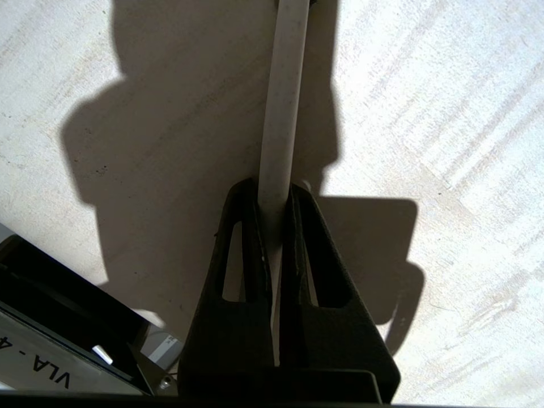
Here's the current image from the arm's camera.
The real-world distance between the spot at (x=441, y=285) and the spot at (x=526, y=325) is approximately 3.6 cm.
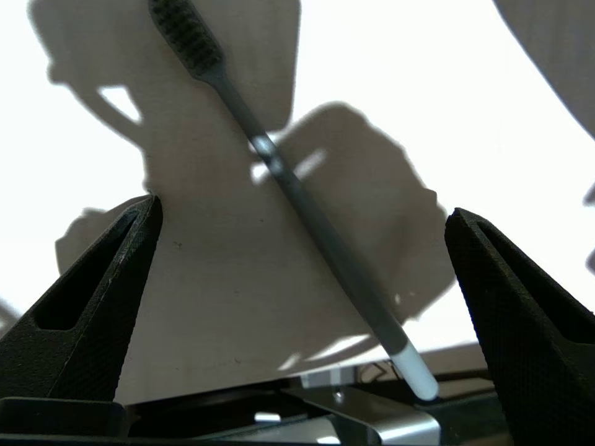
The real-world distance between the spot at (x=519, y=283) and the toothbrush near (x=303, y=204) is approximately 5.6 cm.
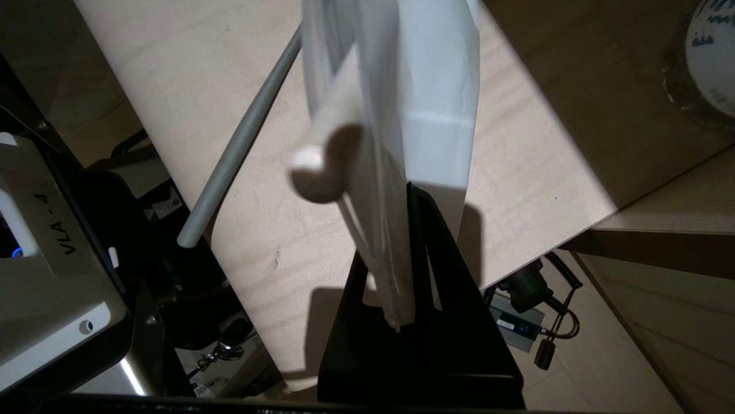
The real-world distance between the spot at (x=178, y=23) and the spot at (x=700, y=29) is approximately 26.5 cm.
